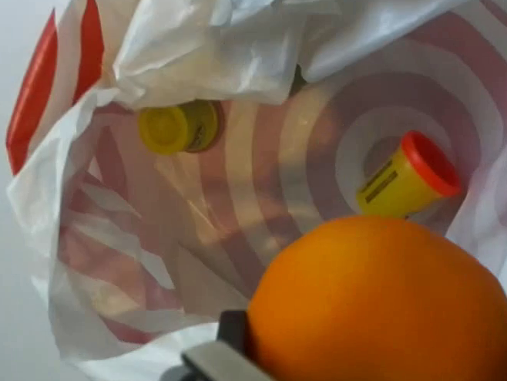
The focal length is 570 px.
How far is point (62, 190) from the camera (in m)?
0.305
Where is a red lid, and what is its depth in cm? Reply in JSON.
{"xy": [434, 165], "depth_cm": 34.9}
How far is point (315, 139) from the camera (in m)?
0.408
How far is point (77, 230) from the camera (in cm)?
31.4
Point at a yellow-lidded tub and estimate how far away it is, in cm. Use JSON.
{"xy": [179, 127], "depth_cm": 39.5}
